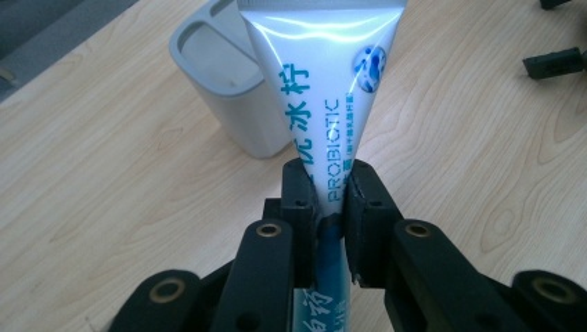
Point [395, 270] or point [105, 100]: which one is farther away from the camera? -> point [105, 100]
distance camera the tube at [326, 104]
[inches] Leave out the unit. -> 3.1
distance the tube at [326, 104] and point [395, 270]
[inches] Leave out the unit. -> 1.8
Is point [256, 233] more than 1 inch from where the picture was taken? -> Yes
Can you see whether point [346, 213] or point [270, 46] is farther from the camera? -> point [346, 213]
Which one's further back, point [258, 192] or point [53, 18]? -> point [53, 18]
So how far is point [105, 100] from point [256, 233]? [inches] Leave out the unit. -> 13.1
